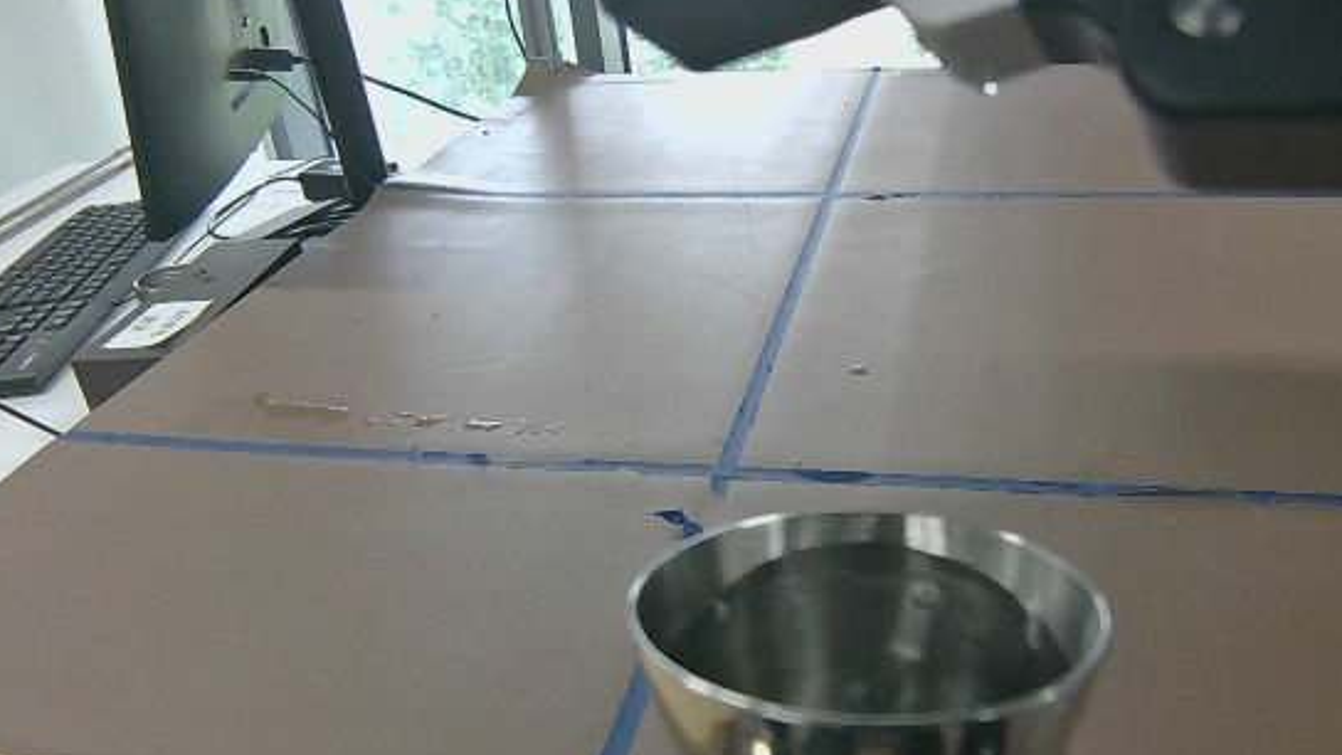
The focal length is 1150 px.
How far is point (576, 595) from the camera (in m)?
0.51
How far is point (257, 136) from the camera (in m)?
1.05
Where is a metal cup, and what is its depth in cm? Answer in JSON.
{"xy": [869, 679], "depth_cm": 17.2}
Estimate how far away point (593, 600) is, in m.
0.51
